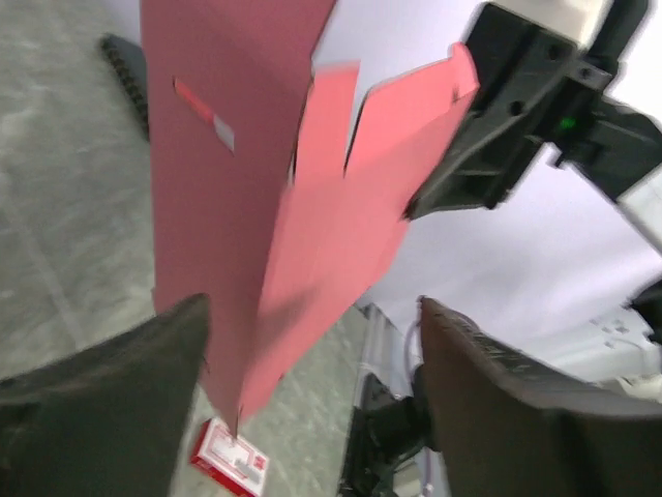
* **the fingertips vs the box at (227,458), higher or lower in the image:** Higher.
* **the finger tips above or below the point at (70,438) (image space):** Above.
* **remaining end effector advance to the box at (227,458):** 17 mm.
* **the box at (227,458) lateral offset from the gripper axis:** 79 mm left.
